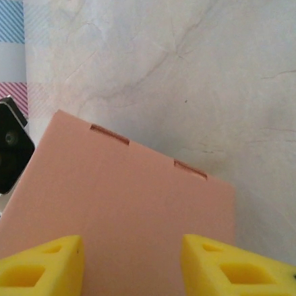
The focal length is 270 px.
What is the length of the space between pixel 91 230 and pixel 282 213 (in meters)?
0.097

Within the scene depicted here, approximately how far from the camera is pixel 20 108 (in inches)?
24.38

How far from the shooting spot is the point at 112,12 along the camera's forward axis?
0.248 meters

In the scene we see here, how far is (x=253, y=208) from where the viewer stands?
0.151 meters

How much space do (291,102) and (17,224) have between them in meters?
0.130

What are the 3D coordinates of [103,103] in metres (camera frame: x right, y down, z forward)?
(-0.048, -0.047, 0.280)

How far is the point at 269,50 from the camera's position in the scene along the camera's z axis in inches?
5.31

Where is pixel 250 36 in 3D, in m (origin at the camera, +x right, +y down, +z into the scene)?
(0.053, -0.058, 0.142)

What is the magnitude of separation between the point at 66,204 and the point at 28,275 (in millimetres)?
33

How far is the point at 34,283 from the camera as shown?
2.80 inches

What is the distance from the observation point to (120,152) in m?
0.122

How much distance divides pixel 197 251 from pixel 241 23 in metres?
0.123

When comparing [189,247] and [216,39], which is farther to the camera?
[216,39]

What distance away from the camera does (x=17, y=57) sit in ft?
1.931

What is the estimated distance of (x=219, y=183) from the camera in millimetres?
141

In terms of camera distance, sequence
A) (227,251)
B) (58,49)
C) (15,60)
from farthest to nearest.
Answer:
(15,60) > (58,49) > (227,251)
